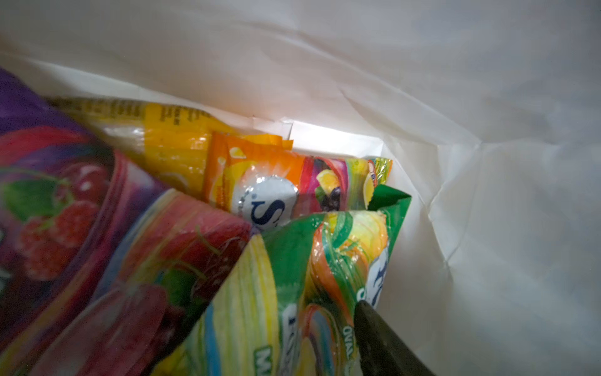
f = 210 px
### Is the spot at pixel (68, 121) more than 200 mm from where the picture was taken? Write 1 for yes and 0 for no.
0

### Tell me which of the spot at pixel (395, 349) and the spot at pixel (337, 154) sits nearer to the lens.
The spot at pixel (395, 349).

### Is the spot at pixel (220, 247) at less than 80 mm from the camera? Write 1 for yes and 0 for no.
0

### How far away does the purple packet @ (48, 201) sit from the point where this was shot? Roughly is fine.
~70 mm.

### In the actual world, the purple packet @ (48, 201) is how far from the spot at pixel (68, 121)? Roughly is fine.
~32 mm.

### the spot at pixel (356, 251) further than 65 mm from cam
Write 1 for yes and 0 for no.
1

